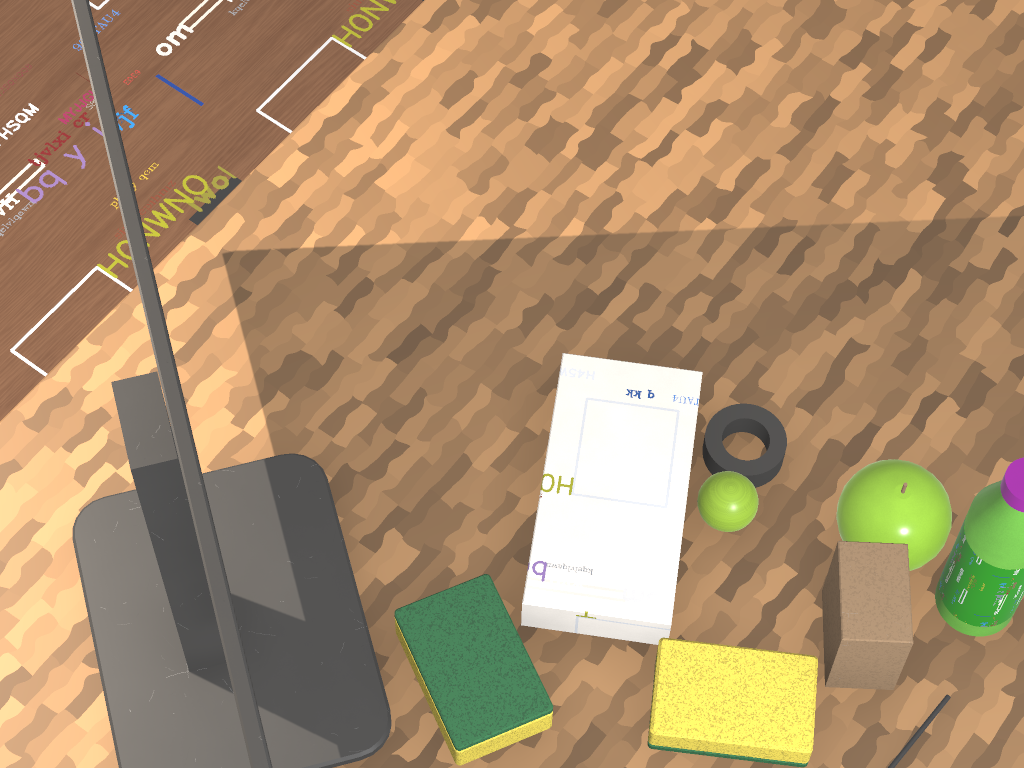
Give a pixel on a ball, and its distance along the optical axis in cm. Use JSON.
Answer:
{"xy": [727, 501], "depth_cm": 141.2}

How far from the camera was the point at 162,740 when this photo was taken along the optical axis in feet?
4.443

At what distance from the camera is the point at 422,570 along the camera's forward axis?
1426mm

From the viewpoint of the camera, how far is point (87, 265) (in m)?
2.319

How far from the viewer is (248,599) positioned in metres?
1.403

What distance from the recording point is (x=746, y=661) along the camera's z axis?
53.82 inches

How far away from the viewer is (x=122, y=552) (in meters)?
1.419

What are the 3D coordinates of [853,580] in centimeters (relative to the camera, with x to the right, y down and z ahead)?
(20.9, 12.0, 134.4)

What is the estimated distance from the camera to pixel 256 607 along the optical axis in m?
1.400

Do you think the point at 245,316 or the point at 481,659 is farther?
the point at 245,316

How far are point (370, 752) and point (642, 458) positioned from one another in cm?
26.0

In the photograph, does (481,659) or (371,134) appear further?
(371,134)

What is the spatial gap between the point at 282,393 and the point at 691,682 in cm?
34.8

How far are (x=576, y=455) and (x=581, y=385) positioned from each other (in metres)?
0.053

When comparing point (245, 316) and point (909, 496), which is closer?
point (909, 496)

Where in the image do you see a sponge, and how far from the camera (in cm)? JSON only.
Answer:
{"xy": [473, 669], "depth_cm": 135.7}

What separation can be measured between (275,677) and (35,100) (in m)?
1.224

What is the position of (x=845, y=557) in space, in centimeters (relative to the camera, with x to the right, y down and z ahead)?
(20.6, 10.7, 135.1)

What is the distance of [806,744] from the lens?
134.0cm
